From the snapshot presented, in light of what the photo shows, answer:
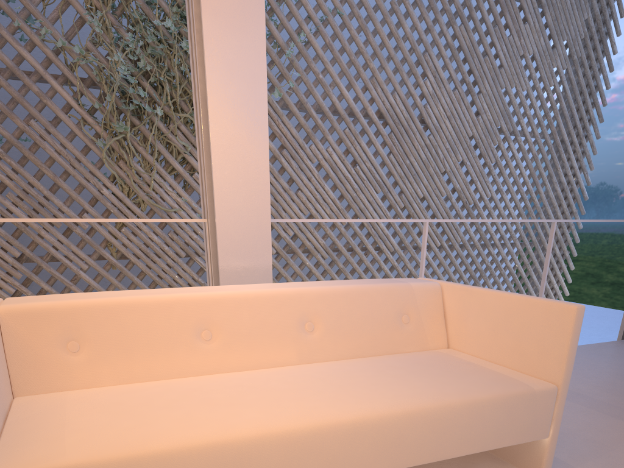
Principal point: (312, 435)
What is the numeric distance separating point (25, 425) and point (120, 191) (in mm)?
2223

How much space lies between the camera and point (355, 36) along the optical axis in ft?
9.26

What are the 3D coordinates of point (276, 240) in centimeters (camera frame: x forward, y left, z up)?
(307, 22, 119)

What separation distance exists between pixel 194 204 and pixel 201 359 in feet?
6.84

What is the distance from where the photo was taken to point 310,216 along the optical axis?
312 centimetres

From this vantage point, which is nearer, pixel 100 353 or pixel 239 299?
pixel 100 353

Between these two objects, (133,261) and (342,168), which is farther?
(342,168)

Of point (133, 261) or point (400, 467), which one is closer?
point (400, 467)

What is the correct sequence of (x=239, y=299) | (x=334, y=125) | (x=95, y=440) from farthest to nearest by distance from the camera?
(x=334, y=125) → (x=239, y=299) → (x=95, y=440)

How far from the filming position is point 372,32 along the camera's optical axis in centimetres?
293

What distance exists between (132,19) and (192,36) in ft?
5.08

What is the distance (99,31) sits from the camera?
7.15 ft

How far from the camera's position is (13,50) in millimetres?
3223

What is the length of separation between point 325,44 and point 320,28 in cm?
10

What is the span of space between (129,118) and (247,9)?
1.53 metres

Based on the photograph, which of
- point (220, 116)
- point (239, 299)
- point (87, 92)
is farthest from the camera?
point (87, 92)

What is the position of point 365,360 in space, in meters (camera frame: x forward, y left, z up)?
(1.06, -0.11, 0.16)

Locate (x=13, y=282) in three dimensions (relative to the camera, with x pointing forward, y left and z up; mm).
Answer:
(2423, 1444, 740)

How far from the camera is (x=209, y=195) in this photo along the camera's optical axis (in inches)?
52.4

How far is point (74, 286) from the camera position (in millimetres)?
2563

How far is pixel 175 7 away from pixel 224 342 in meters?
2.32

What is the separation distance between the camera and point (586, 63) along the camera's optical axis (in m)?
3.71

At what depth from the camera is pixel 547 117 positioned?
3.72 m
